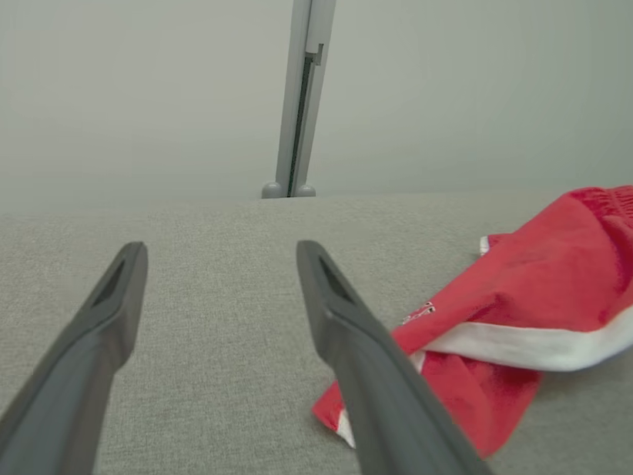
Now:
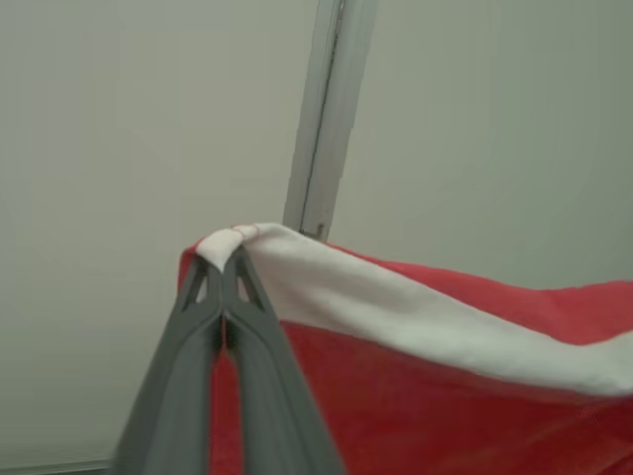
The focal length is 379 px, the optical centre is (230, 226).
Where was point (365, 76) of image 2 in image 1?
out of view
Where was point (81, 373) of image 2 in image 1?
[155, 153]
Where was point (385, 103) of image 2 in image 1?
out of view
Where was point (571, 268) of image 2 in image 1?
[583, 72]
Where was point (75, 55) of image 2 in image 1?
out of view
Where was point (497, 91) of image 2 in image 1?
out of view
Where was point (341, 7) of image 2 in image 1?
out of view
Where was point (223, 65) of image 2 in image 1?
out of view
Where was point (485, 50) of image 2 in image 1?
out of view
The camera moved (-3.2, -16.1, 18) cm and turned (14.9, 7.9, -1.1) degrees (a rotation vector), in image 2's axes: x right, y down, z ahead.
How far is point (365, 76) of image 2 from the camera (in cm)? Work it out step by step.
Match in image 1: out of view, so can't triangulate
Depth ≈ 47.1 cm
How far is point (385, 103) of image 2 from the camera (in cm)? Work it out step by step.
Match in image 1: out of view, so can't triangulate
Depth ≈ 48.7 cm
